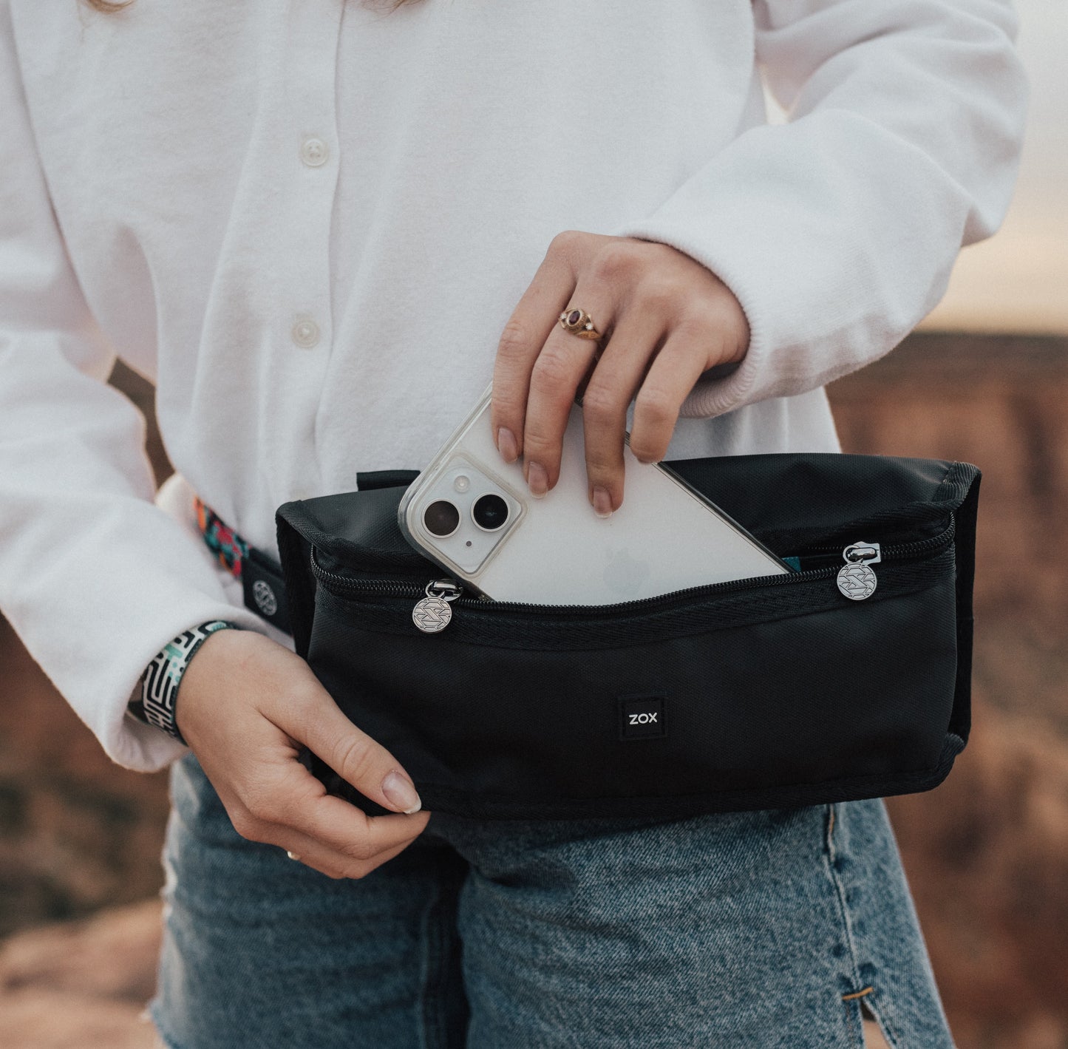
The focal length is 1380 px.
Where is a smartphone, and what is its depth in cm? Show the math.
Position in the image: (567, 528)
Edge pixels: (403, 499), (791, 569)
Size in pixels = sqrt((791 - 403)**2 + (569 - 499)**2) = 394 px
Physical size ~ 13.8 cm
Distance = focal length * physical size / size in pixels = 1380 * 13.8 / 394 = 48.3 cm
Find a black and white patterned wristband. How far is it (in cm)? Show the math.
Position in the image: (171, 677)
Edge pixels: (145, 721), (213, 619)
Size in pixels = sqrt((213 - 145)**2 + (721 - 619)**2) = 123 px
Physical size ~ 4.5 cm
Distance = focal length * physical size / size in pixels = 1380 * 4.5 / 123 = 50.5 cm
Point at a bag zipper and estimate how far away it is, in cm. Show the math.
Position in the image: (450, 588)
Edge pixels: (327, 588), (952, 540)
Size in pixels = sqrt((952 - 327)**2 + (588 - 540)**2) = 627 px
Physical size ~ 21.8 cm
Distance = focal length * physical size / size in pixels = 1380 * 21.8 / 627 = 48.0 cm
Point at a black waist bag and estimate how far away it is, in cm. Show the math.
Position in the image: (662, 657)
Edge pixels: (315, 673), (967, 636)
Size in pixels = sqrt((967 - 315)**2 + (673 - 636)**2) = 653 px
Physical size ~ 22.9 cm
Distance = focal length * physical size / size in pixels = 1380 * 22.9 / 653 = 48.4 cm
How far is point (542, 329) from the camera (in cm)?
46.6
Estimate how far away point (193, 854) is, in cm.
61.6
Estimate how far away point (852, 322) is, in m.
0.487
